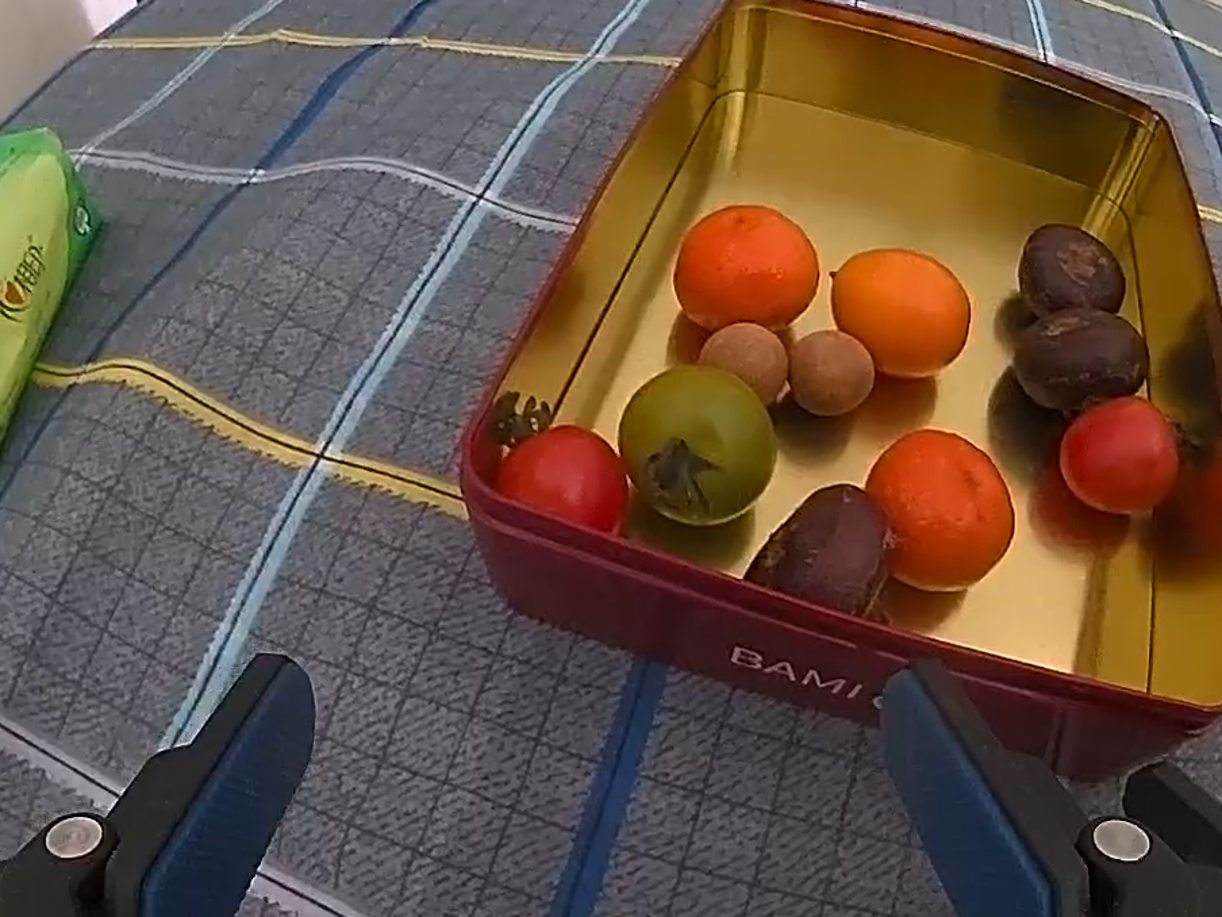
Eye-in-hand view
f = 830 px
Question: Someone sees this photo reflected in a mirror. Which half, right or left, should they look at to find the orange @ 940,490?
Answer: left

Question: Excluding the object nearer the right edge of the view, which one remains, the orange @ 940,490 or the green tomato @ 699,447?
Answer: the green tomato

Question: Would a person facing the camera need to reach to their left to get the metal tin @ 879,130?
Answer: yes

